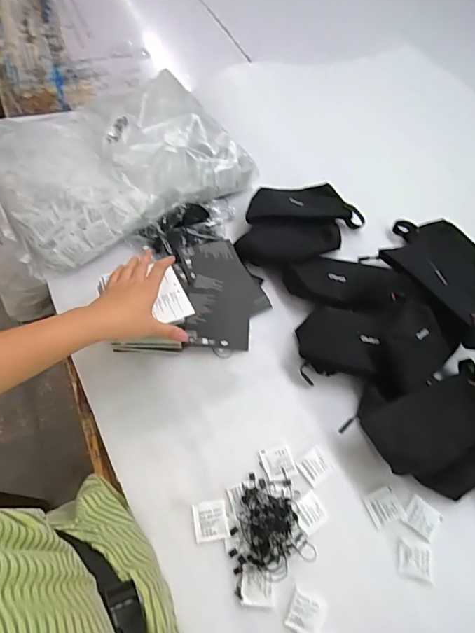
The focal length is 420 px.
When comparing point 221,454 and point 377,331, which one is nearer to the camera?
point 221,454

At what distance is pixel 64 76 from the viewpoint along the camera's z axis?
1.00 metres

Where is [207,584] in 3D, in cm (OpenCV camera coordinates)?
(-3.4, 30.0, 47.8)

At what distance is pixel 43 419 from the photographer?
131.1 cm

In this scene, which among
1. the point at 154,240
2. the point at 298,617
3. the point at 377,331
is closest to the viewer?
the point at 298,617

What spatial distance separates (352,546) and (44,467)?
3.525 ft

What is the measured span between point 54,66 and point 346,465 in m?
1.10

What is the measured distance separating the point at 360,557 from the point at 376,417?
0.16m

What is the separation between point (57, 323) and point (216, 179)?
444 mm

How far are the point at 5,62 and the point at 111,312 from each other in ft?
2.97

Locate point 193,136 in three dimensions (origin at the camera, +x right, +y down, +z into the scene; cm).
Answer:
(-8.1, -33.4, 78.4)

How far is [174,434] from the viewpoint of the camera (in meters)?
0.56

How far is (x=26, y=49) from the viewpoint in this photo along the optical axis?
3.522 ft

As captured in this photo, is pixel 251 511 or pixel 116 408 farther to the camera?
pixel 116 408

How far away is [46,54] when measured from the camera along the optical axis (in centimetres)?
109.9

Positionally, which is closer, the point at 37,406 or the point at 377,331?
the point at 377,331

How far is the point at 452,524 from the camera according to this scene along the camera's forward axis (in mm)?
530

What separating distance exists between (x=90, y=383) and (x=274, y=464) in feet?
0.90

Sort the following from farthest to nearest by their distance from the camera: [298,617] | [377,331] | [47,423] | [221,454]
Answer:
[47,423] > [377,331] > [221,454] > [298,617]

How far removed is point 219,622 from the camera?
1.510ft

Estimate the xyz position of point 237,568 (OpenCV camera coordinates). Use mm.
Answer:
(0, 286, 484)

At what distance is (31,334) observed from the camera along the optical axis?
1.353 ft

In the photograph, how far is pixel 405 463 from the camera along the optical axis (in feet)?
1.68
